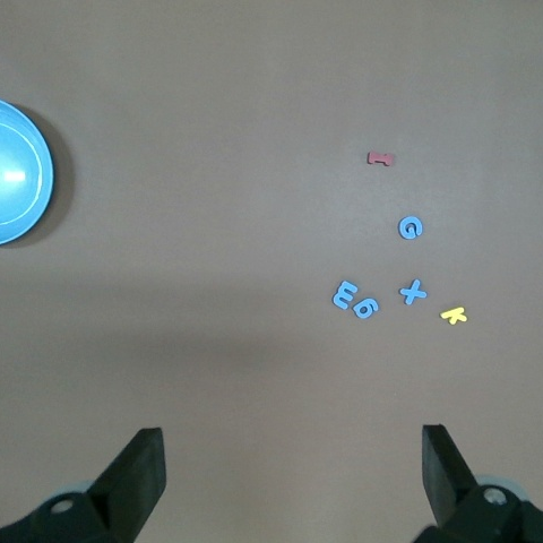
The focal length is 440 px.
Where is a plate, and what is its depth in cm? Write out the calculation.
Position in the image: (6, 163)
Edge pixels: (6, 103), (6, 242)
Size in pixels = 242 − 103 = 139 px
Physical size ≈ 18.2 cm
Distance from the camera = focal length × physical size ÷ size in pixels = 440 × 18.2 ÷ 139 = 57.6 cm
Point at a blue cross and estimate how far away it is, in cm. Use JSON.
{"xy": [413, 293], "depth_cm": 62.6}
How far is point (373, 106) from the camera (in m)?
0.597
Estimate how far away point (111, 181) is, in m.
0.601
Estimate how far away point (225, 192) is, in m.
0.607
